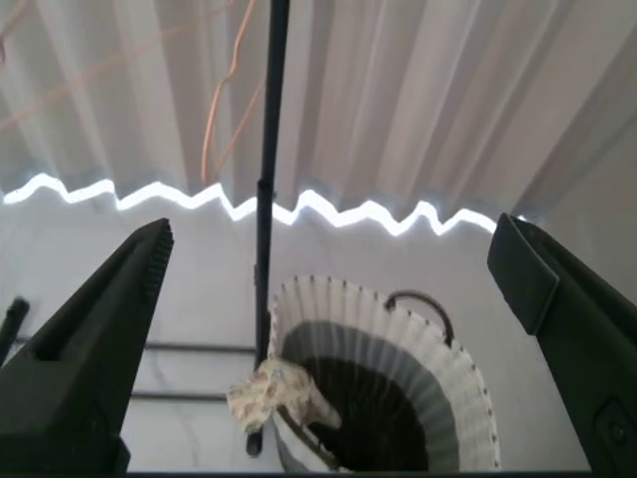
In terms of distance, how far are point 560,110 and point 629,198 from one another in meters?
0.295

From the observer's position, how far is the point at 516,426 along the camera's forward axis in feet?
4.006

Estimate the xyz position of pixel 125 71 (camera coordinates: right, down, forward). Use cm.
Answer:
(-51.4, -44.8, 111.4)

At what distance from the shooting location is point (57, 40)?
40.43 inches

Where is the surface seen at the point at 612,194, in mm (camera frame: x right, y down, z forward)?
(818, -123, 1207)

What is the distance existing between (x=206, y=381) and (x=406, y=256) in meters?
0.796

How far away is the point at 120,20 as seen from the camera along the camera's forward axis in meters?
0.995

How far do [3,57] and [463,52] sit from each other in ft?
3.832

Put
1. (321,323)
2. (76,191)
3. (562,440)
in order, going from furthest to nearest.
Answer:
(76,191), (562,440), (321,323)

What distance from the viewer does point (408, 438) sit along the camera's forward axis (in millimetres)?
1017

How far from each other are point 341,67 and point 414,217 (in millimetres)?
732

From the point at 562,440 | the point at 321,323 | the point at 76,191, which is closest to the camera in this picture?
the point at 321,323

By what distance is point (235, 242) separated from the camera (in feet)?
4.844

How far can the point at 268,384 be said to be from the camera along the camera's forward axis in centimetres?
68.2

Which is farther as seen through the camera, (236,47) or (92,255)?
(92,255)

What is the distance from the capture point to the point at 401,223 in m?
1.618

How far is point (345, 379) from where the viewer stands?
1.097 metres

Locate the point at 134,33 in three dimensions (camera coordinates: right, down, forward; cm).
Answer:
(-44.6, -49.9, 101.5)

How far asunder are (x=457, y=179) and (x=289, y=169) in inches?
21.29

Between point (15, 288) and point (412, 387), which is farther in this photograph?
point (15, 288)

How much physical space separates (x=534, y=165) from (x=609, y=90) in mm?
277

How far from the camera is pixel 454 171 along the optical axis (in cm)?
136.7

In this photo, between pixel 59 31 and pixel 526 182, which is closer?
pixel 59 31
